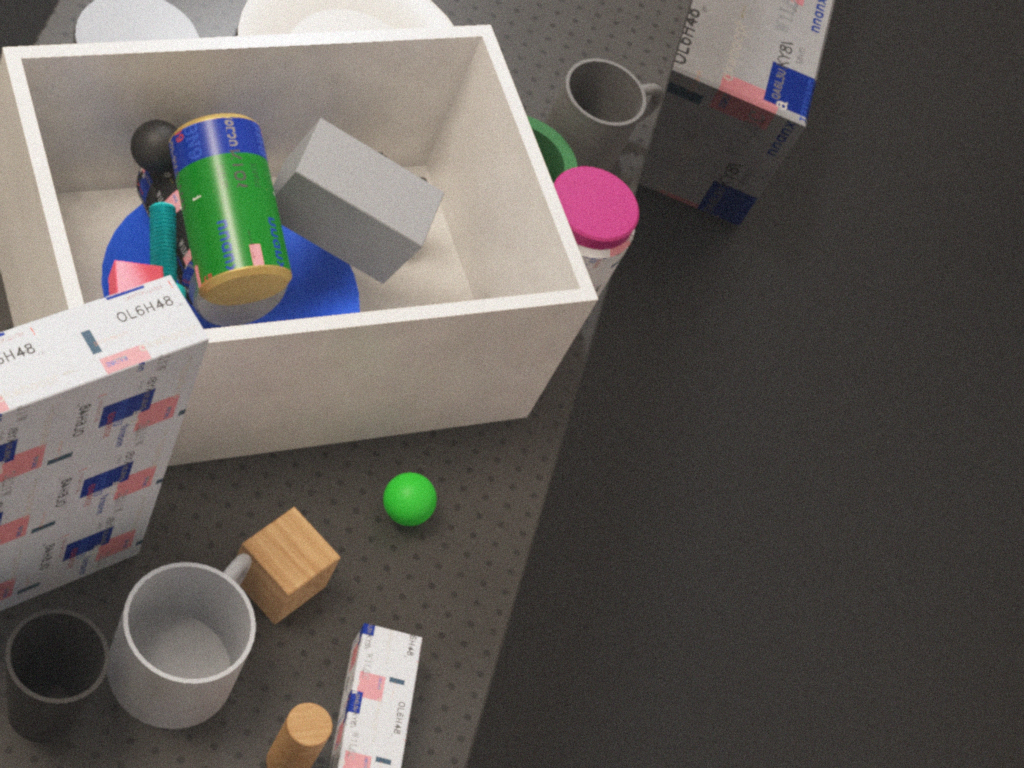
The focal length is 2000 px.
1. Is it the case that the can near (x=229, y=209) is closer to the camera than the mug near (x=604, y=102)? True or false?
true
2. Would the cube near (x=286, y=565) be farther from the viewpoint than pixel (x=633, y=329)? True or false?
false
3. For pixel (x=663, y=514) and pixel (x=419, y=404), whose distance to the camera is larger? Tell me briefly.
Pixel (x=663, y=514) is further.
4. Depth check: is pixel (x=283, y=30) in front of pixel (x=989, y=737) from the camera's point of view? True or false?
true
